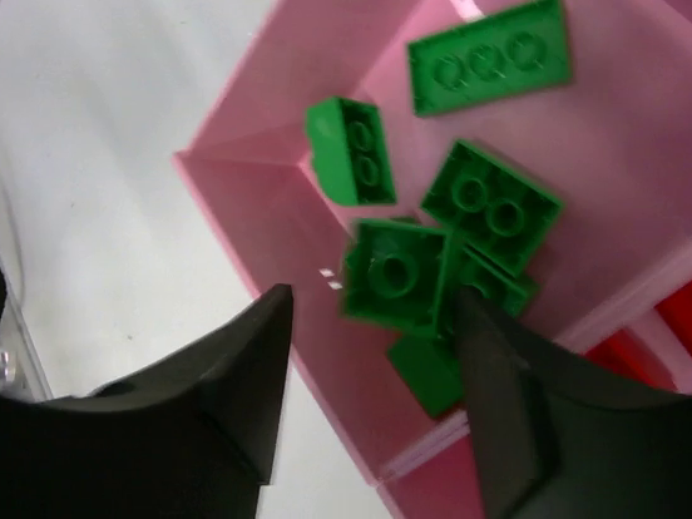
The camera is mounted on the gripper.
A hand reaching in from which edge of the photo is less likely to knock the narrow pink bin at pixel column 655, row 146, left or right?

left

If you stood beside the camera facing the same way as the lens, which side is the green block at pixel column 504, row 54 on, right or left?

right

